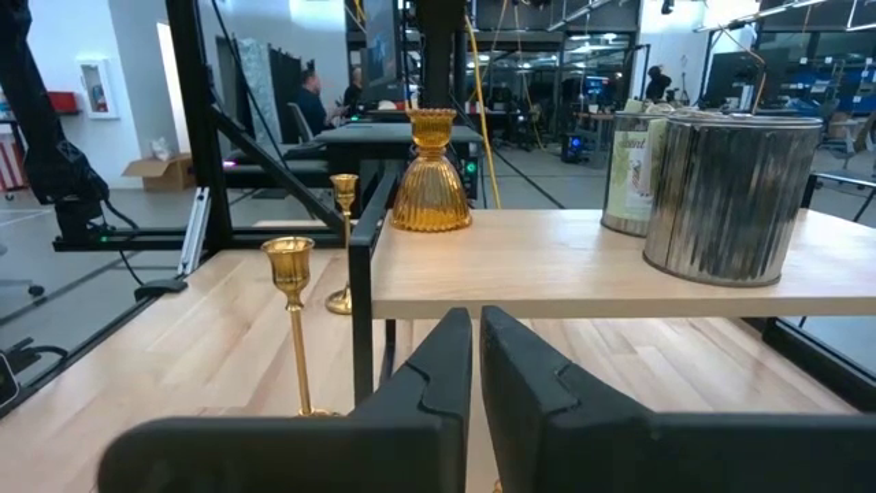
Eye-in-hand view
Query: Lateral offset direction of the can near (737,163) relative to the TCP: left or right?
A: right
B: left
Result: A: right
Query: Give me the depth of the can near (737,163).
A: 39.0 cm
B: 23.6 cm
Result: B: 23.6 cm
